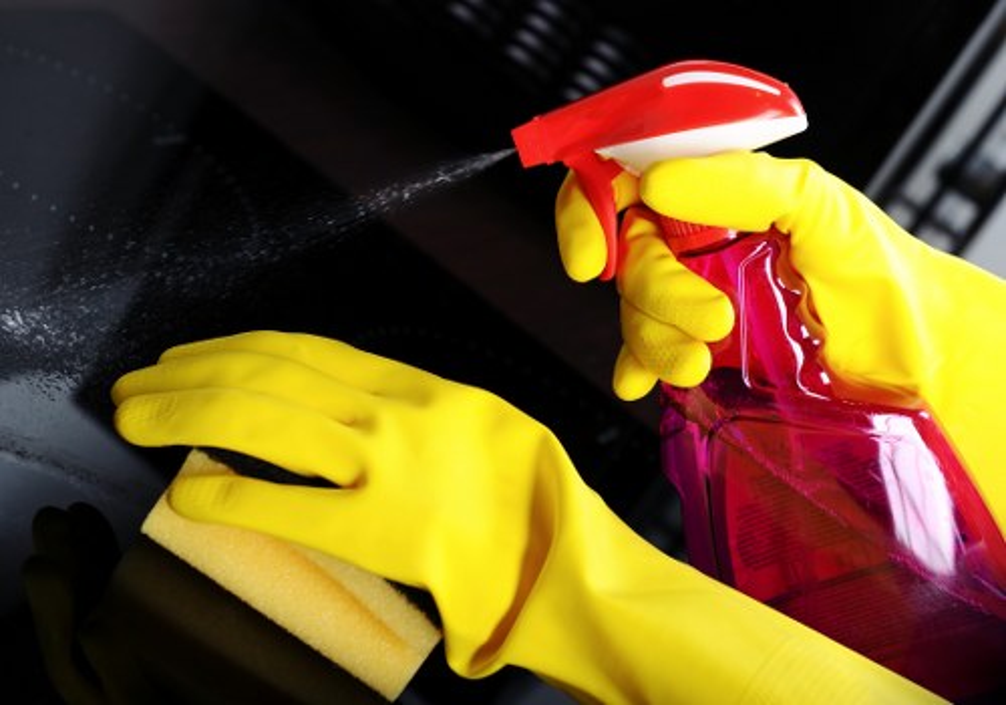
The bottle trigger handle at x=600, y=200 sits 67 cm from the camera.
The segment joining the bottle trigger handle at x=600, y=200 and the red spray nozzle at x=658, y=127 has a length of 5 cm.
From the look of it, the red spray nozzle at x=658, y=127 is 64 cm from the camera.
Between the spot at x=274, y=436 and the spot at x=59, y=319, the nearer to the camera turns out to be the spot at x=274, y=436.
Measured point to point, the spot at x=59, y=319 and the spot at x=274, y=436 are 15 cm apart.
